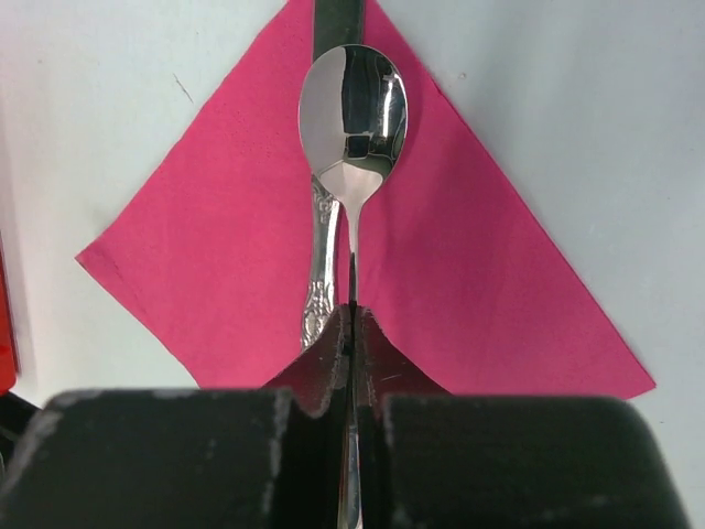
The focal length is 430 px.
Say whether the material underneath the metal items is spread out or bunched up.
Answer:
Spread out flat
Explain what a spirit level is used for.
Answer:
It is used to check whether a surface is perfectly horizontal or vertical.
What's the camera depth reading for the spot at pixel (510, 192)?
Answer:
6.1 inches
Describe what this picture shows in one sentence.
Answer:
A shiny spoon and another piece of cutlery with an ornate handle lie on a pink napkin on a pale surface, with dark gripper fingers at the bottom.
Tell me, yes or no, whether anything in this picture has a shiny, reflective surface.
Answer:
Yes, there is.
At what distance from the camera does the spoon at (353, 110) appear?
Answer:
5.4 inches
